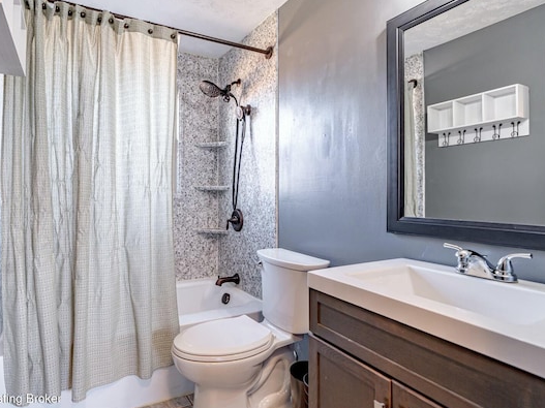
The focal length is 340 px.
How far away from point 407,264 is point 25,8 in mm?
2118

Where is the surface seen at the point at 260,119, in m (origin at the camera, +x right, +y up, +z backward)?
(-0.09, 0.61, -2.45)

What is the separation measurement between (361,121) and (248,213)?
1.25 metres

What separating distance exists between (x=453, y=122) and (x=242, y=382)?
1.46 meters

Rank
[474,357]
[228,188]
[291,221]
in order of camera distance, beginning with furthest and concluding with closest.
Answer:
[228,188], [291,221], [474,357]

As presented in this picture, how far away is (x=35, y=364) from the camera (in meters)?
1.71

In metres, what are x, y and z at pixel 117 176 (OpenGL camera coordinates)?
(-0.86, 0.16, -1.89)

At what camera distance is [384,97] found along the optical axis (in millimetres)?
1497

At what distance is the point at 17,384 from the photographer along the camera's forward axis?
1674 mm

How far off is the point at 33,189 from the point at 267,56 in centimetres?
163

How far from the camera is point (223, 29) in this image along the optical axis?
99.4 inches

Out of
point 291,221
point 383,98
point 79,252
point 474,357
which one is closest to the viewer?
point 474,357

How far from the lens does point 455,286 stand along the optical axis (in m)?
1.11

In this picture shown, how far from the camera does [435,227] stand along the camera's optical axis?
1279 mm

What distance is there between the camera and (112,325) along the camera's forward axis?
74.0 inches

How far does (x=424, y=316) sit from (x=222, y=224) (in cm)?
234

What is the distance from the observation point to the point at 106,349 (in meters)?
1.87

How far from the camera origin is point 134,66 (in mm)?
1927

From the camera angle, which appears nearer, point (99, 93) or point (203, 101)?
point (99, 93)

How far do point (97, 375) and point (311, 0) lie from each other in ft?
7.84

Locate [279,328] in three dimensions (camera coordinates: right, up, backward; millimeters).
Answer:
(40, -686, -1885)

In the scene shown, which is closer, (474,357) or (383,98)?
(474,357)

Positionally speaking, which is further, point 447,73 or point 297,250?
point 297,250
